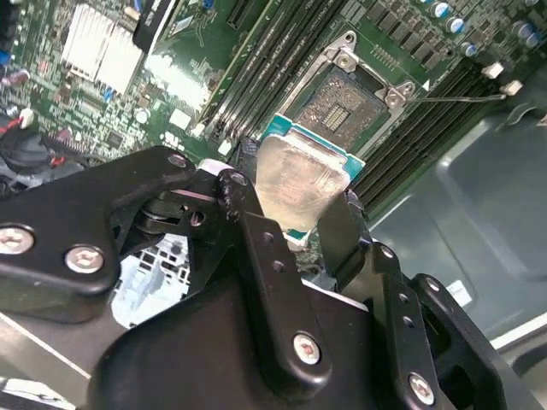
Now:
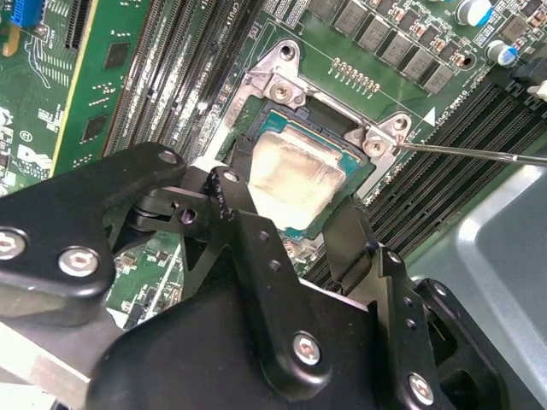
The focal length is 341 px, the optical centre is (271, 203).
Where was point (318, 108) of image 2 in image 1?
[361, 73]
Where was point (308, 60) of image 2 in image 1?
[360, 44]
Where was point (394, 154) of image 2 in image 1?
[403, 106]
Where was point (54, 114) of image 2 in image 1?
[200, 63]
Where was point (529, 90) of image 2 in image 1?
[482, 70]
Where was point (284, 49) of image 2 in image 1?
[347, 37]
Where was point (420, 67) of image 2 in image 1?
[423, 53]
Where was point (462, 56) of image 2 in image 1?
[447, 50]
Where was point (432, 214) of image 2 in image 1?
[422, 150]
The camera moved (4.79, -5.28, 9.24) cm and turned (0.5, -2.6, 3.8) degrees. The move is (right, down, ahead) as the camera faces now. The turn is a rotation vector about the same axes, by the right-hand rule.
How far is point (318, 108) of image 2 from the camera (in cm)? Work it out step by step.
Same point in image 1: (361, 73)
Lens distortion: small
With the camera's turn undone = (361, 73) rotated by (-0.5, 2.6, -3.8) degrees = (369, 69)
Parallax in x = 369 − 318 = 51 px
Pixels from centre = 369 − 271 = 98 px
Depth = (focal length × move right − pixels from centre × move ahead) ÷ parallax = (341 × 4.79 − 98 × 9.24) ÷ 51 = (1633.39 − 905.52) ÷ 51 = 727.87 ÷ 51 = 14.3 cm
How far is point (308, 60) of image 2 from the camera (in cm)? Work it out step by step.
Same point in image 1: (360, 44)
Lens distortion: small
With the camera's turn undone = (360, 44) rotated by (-0.5, 2.6, -3.8) degrees = (366, 40)
Parallax in x = 366 − 308 = 58 px
Pixels from centre = 366 − 271 = 95 px
Depth = (focal length × move right − pixels from centre × move ahead) ÷ parallax = (341 × 4.79 − 95 × 9.24) ÷ 58 = (1633.39 − 877.8) ÷ 58 = 755.59 ÷ 58 = 13.0 cm
